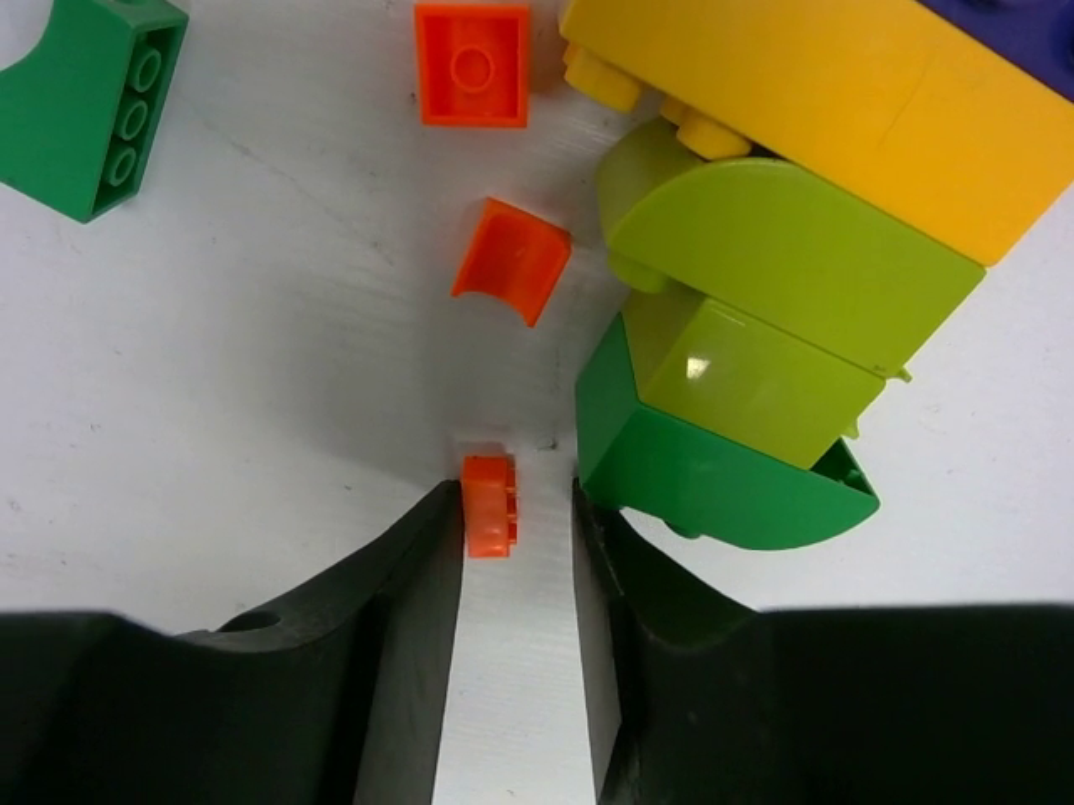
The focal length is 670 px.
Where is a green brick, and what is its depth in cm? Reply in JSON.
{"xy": [650, 462], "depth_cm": 10.5}
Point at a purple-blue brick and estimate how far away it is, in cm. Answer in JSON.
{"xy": [1031, 32], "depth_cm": 7.1}
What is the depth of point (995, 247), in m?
0.083
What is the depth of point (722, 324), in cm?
9.1
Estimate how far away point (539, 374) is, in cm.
13.1
